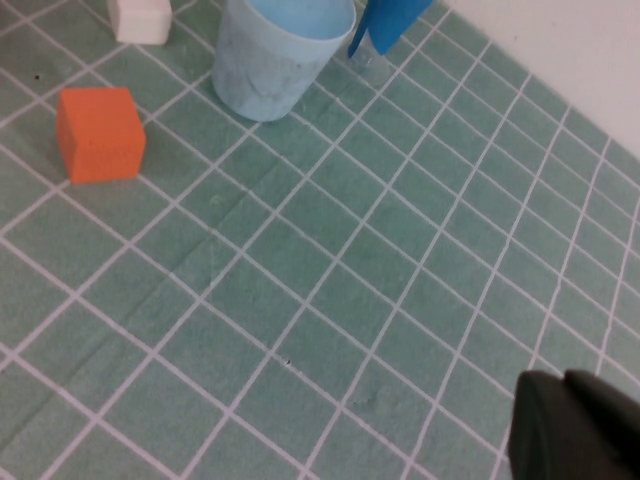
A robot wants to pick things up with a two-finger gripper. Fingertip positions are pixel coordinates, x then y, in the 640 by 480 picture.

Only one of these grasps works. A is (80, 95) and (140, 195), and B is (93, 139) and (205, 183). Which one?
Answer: A

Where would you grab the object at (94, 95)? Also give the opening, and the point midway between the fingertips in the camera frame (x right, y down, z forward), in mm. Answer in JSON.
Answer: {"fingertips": [[40, 150], [148, 141]], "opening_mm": 59, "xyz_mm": [-120, -57, 340]}

